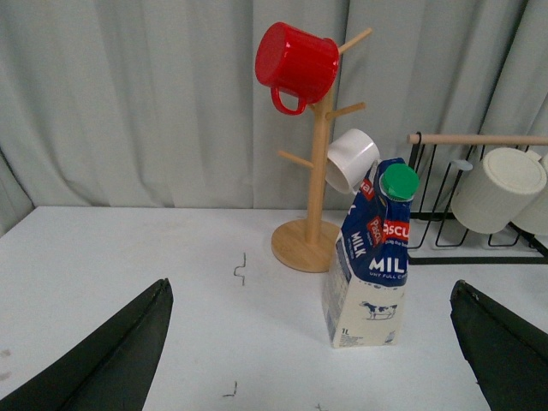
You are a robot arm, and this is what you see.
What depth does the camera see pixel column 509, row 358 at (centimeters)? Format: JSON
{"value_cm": 7.8}
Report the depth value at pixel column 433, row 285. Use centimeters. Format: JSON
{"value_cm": 46.7}
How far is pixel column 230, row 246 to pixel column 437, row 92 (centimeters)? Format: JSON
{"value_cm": 38.9}
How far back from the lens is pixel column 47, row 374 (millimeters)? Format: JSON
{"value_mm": 64}
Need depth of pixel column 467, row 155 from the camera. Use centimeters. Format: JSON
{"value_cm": 52.8}
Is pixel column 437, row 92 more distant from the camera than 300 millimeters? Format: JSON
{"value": true}
